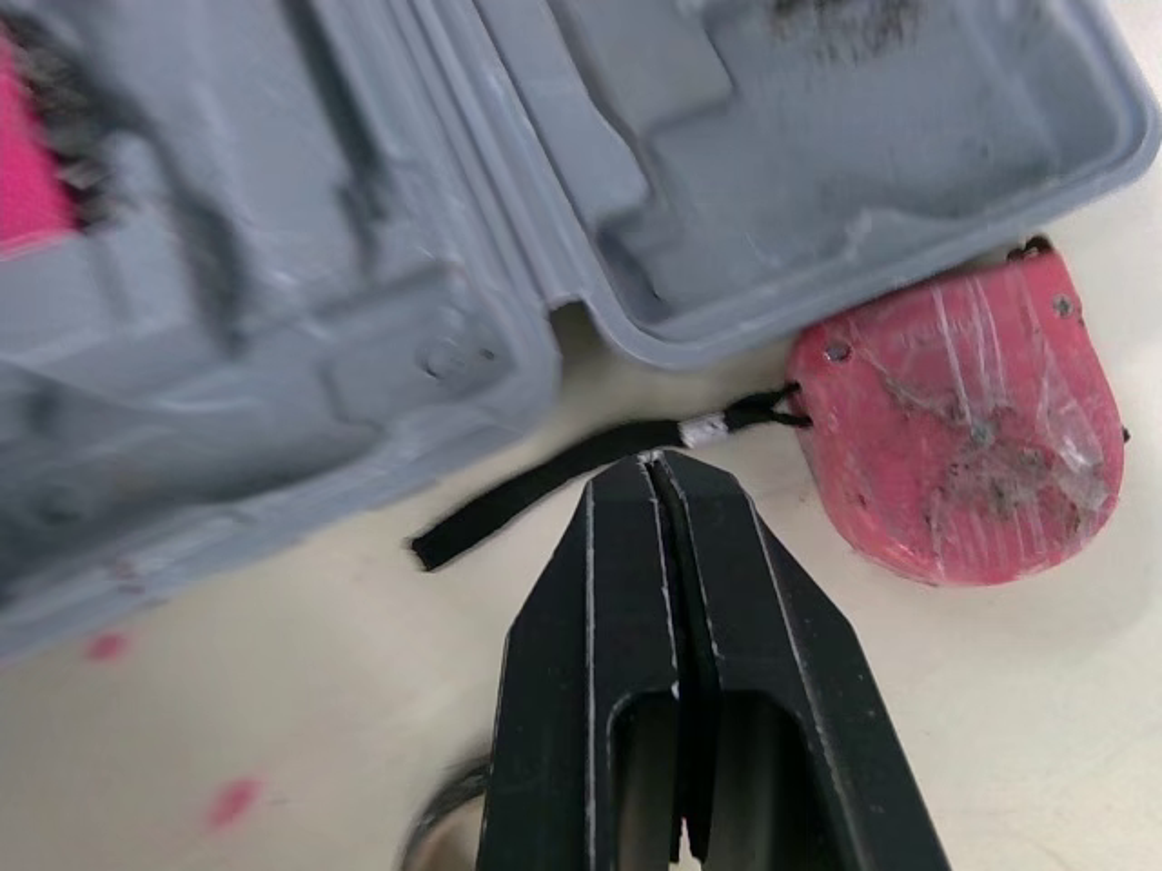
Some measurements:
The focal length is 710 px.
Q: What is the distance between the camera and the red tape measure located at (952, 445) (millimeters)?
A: 132 mm, roughly.
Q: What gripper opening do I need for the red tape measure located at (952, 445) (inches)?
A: roughly 2.4 in
